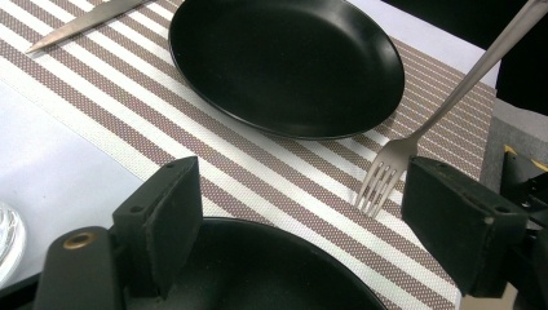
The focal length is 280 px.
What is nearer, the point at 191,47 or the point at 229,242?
the point at 229,242

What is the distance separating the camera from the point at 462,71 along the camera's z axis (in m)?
0.323

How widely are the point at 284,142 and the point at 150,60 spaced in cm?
13.8

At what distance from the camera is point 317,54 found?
27.8 centimetres

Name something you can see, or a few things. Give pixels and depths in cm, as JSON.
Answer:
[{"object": "fork", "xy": [393, 155], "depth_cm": 21.9}, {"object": "black plate", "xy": [284, 66], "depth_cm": 26.1}, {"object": "knife", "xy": [79, 21], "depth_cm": 24.6}]

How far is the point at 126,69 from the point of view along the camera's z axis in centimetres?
23.2

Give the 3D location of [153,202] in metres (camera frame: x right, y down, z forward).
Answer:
(-0.029, 0.011, 0.068)

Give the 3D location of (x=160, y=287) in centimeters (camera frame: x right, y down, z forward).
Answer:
(-2.7, 3.1, 6.5)

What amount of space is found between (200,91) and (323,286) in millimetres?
149

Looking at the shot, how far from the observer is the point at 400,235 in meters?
0.201

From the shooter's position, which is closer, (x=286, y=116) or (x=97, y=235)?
(x=97, y=235)

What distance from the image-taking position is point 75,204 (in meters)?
0.170

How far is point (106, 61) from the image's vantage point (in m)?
0.233

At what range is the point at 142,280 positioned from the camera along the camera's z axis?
0.064m

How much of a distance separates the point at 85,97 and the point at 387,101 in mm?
240

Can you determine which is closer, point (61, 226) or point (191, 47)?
point (61, 226)

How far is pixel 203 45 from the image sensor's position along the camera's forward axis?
0.248 meters

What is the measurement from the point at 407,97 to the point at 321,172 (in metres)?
0.138
